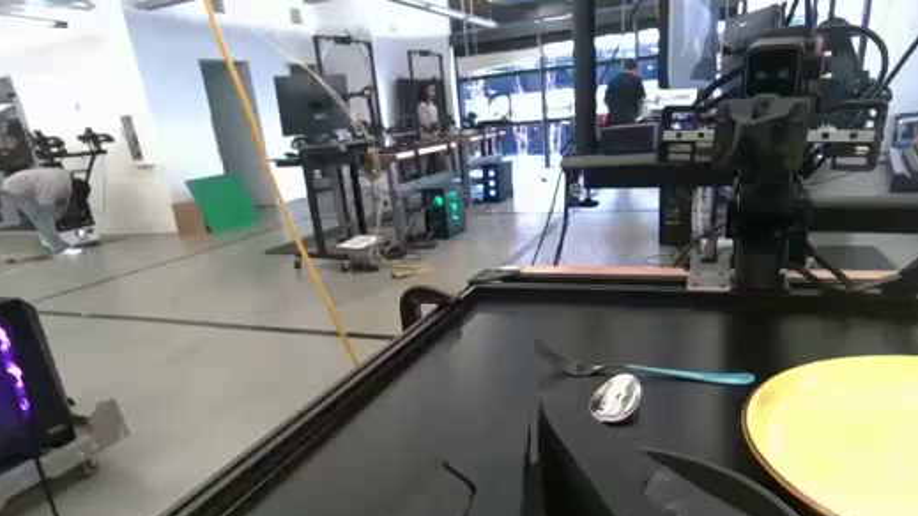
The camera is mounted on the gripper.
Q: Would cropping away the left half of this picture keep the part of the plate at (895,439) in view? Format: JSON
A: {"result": "yes"}
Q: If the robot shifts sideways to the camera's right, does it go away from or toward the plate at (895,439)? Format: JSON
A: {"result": "toward"}
